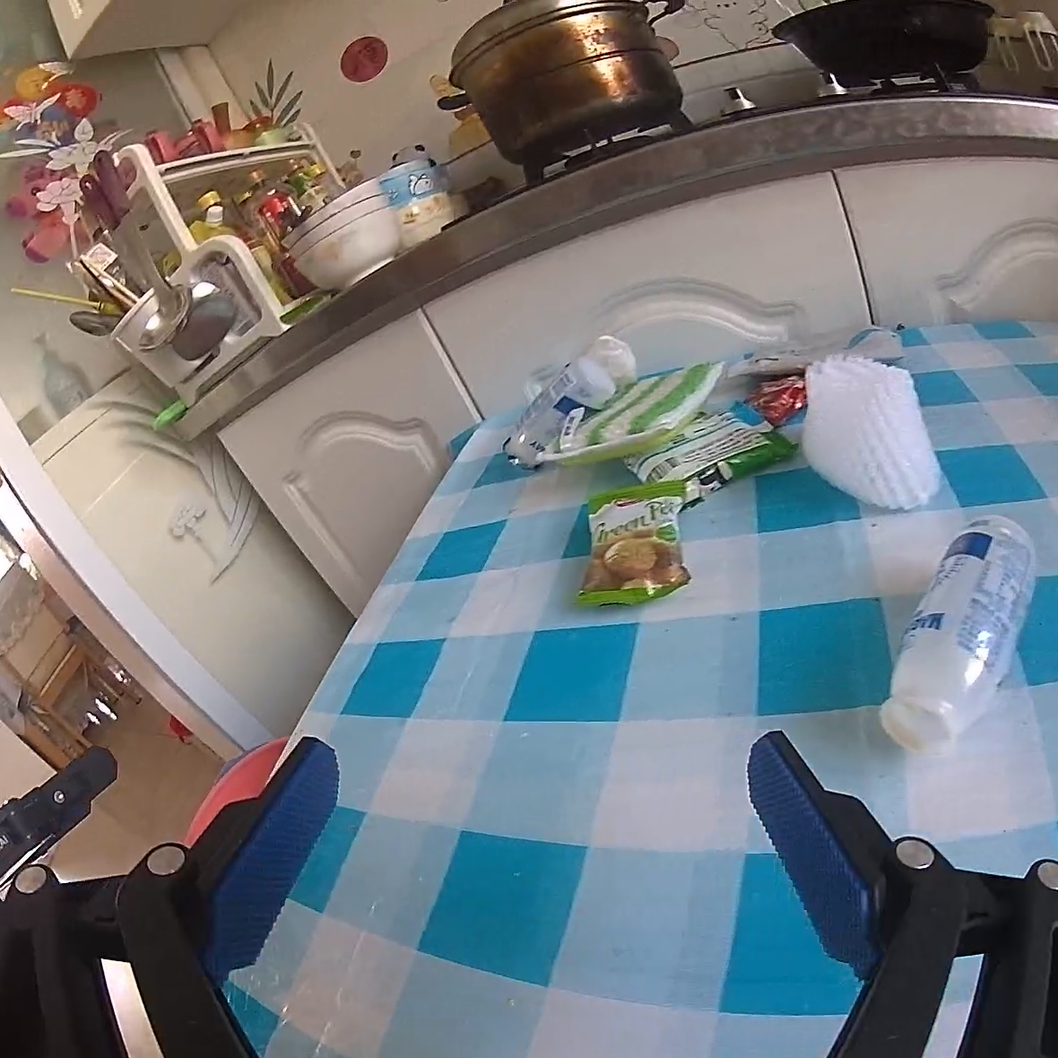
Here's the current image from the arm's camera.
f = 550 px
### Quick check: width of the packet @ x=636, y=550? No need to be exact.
About 46 millimetres

